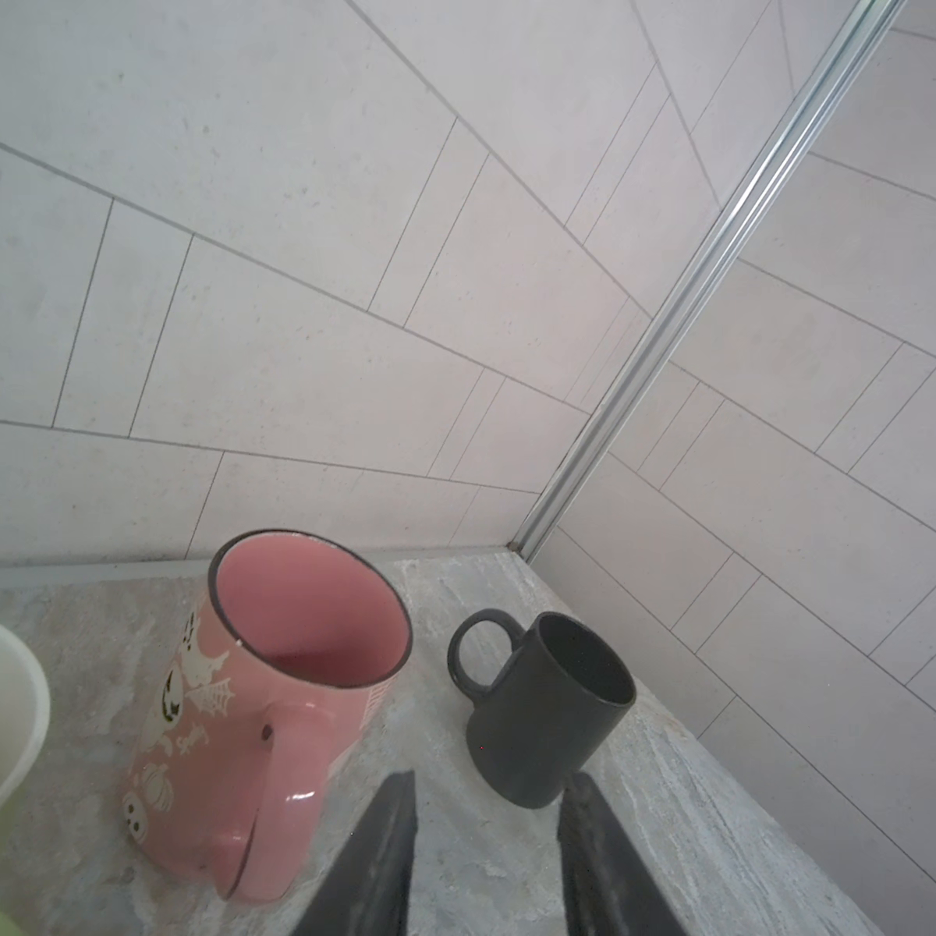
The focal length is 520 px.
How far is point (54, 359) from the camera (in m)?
0.27
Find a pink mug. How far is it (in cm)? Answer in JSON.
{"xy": [296, 645], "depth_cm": 26.0}
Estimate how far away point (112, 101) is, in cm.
23.3
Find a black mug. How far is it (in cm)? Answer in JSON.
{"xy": [561, 693], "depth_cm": 32.7}
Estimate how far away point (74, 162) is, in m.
0.24
